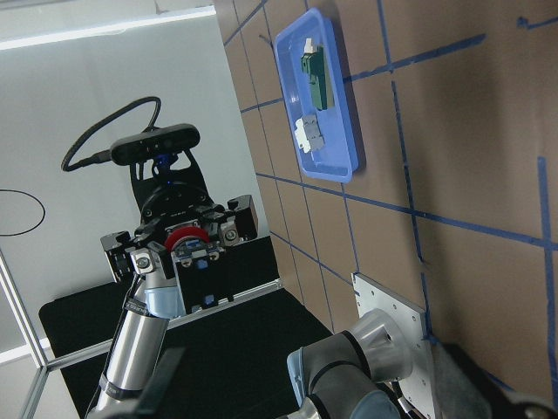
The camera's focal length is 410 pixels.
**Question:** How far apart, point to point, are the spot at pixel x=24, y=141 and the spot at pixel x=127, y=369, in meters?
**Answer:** roughly 1.98 meters

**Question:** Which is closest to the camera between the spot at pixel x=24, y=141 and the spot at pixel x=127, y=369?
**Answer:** the spot at pixel x=127, y=369

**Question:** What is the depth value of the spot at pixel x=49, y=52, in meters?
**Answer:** roughly 2.13 meters

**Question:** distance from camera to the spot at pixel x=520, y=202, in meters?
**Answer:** roughly 0.48 meters

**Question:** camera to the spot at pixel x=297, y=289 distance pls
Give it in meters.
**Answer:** roughly 1.47 meters

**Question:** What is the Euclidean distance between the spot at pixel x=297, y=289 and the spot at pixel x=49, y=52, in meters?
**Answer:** roughly 1.83 meters

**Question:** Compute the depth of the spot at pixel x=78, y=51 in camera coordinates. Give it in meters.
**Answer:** roughly 2.18 meters

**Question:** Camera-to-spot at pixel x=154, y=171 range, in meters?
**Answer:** roughly 0.40 meters

